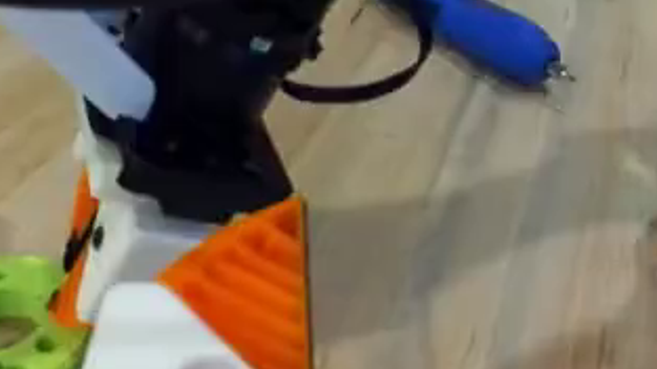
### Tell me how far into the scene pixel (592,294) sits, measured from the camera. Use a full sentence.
The depth of pixel (592,294) is 413 mm.

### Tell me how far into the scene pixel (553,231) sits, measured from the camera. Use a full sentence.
The depth of pixel (553,231) is 453 mm.

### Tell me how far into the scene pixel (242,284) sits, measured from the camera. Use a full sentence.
The depth of pixel (242,284) is 158 mm.

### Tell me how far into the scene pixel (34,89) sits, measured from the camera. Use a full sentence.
The depth of pixel (34,89) is 532 mm.

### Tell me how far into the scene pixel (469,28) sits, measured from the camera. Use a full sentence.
The depth of pixel (469,28) is 600 mm.

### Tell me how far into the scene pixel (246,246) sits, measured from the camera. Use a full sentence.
The depth of pixel (246,246) is 168 mm.

